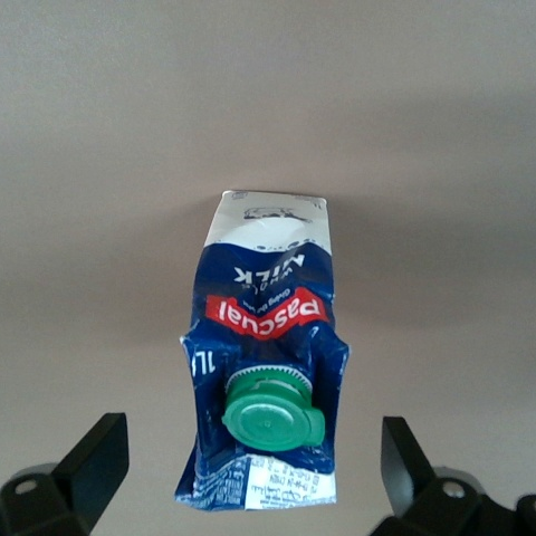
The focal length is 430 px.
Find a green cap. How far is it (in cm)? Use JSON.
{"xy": [270, 415], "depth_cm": 14.2}
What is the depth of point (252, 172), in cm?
30.3
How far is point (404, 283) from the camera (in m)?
0.339
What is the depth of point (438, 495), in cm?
10.3
